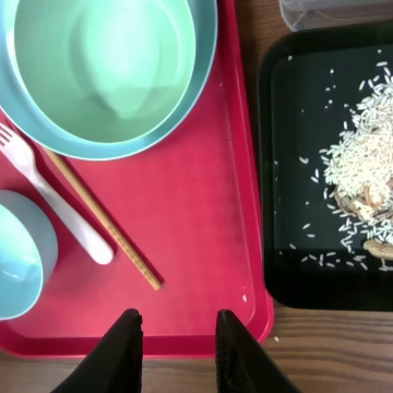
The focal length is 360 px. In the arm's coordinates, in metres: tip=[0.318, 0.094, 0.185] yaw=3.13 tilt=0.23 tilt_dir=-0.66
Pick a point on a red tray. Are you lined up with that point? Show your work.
Red tray: pixel (203, 196)
Going straight down, the gripper lands at: (224, 170)
Offset right in the image ≈ -0.016 m
Offset up in the image ≈ -0.022 m
Image right, in the arm's axes = (cos(yaw), sin(yaw)) = (cos(3.13), sin(3.13)) = (-1.000, 0.012)
Image up, in the arm's axes = (-sin(yaw), cos(yaw)) = (-0.012, -1.000)
Move = offset right × image right + offset up × image up = -0.016 × (-1.000, 0.012) + (-0.022) × (-0.012, -1.000) = (0.016, 0.022) m
New position = tip + move = (0.318, 0.094) + (0.016, 0.022) = (0.334, 0.116) m
Length of the move = √(0.016² + 0.022²) = 0.027 m
Lined up (within 0.02 m)? 0.027 ≥ 0.02, so no
